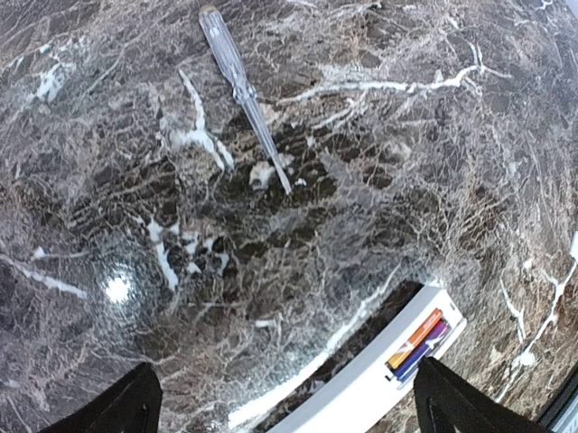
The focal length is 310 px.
**Question:** quick check: the screwdriver at pixel <215, 31> left or right of the tool tip
**Answer:** left

**Question:** How much more forward travel do the fingers need to be level with the screwdriver at pixel <215, 31> in centimetres? Number only.
**Answer:** 13.3

**Question:** For the hand to aim right at the screwdriver at pixel <215, 31>, up or down according to its camera?
**Answer:** up

